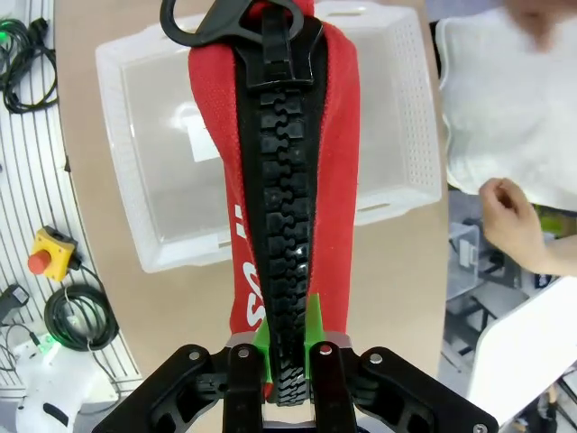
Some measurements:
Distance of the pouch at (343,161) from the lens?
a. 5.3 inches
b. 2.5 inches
a
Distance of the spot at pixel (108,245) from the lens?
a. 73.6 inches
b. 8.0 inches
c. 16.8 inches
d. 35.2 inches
c
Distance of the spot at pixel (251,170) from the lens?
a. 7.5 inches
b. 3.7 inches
b
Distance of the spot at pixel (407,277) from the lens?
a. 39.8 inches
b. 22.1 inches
b
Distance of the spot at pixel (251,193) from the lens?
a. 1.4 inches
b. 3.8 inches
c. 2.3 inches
b
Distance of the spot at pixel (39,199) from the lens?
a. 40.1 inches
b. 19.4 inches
b
